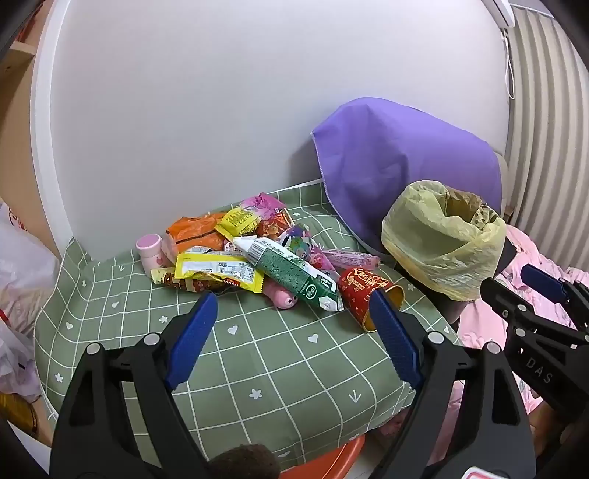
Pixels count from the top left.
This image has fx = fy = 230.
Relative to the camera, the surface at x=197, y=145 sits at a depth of 38 centimeters.
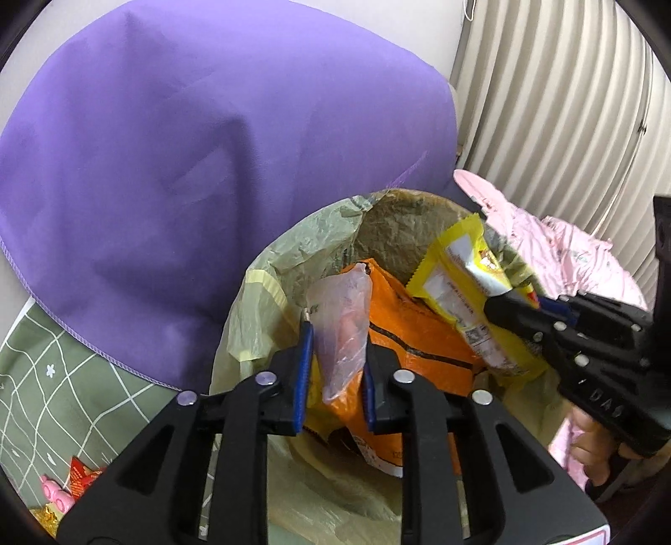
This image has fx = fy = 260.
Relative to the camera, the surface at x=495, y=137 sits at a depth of 130 centimeters.
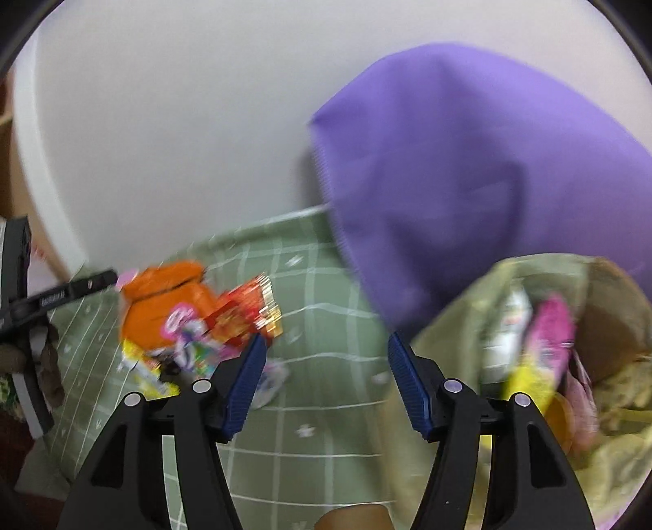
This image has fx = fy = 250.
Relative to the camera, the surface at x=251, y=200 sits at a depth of 33 centimeters.
